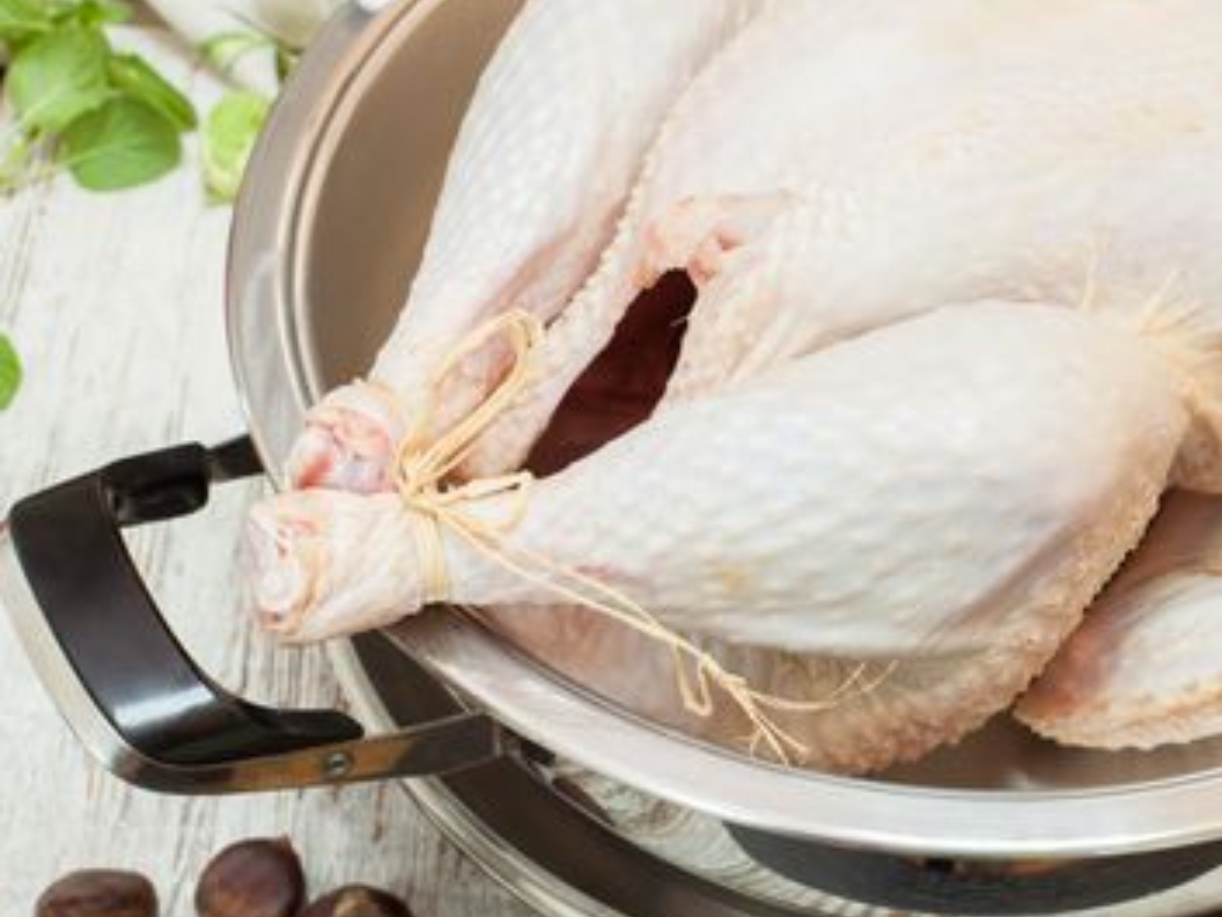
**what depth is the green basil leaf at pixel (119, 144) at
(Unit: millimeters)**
Estimated at 1029 millimeters.

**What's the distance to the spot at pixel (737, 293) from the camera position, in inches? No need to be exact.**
Its depth is about 30 inches.

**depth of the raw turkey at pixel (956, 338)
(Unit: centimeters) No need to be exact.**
The depth is 74 centimeters.

